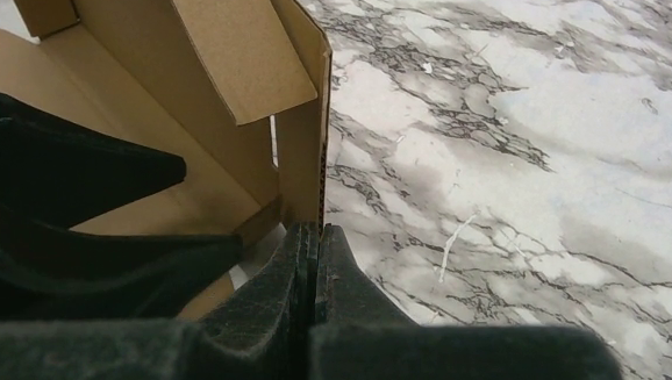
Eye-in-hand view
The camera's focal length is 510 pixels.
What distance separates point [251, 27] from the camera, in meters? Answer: 0.13 m
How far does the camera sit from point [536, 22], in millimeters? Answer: 321 mm
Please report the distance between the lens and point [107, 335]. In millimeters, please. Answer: 34 mm
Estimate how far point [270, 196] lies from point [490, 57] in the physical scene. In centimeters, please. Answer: 17 cm
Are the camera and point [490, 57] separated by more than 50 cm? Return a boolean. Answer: false
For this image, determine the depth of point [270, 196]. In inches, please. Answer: 9 in
